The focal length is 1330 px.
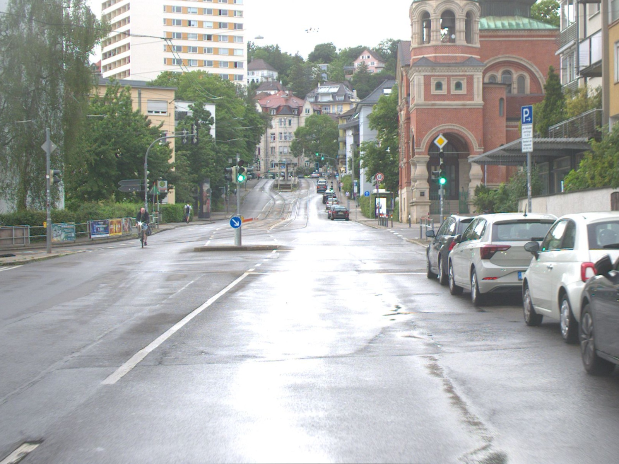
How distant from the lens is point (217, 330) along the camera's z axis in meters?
17.9

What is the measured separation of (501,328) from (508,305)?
200 centimetres

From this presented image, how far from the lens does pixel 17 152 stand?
226 feet

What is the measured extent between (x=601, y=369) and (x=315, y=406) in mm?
2817

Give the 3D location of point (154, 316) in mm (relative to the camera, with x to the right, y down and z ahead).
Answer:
(-2336, 1270, 20026)

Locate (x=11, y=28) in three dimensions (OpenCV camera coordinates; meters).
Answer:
(-15.99, -10.85, 71.20)

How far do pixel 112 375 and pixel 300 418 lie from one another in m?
3.33

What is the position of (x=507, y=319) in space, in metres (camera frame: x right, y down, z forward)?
(2.96, 1.29, 19.81)

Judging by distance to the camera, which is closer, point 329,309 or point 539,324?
point 539,324

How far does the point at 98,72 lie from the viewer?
70.1 meters

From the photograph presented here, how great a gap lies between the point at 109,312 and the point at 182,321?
6.76 ft

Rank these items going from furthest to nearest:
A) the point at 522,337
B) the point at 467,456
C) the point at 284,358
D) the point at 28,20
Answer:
the point at 28,20 > the point at 522,337 > the point at 284,358 > the point at 467,456

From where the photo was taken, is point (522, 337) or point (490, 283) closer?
point (522, 337)

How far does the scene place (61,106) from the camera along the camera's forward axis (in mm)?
69943

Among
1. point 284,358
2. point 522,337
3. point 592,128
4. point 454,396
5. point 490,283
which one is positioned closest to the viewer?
point 454,396

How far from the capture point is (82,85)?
2749 inches

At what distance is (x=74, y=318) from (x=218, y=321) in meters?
2.39

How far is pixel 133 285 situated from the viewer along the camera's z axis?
28580mm

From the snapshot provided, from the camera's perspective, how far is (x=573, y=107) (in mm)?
54880

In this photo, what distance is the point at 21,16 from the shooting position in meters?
70.6

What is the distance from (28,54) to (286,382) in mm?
58132

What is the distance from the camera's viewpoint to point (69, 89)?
69833 millimetres

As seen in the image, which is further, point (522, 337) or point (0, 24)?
point (0, 24)
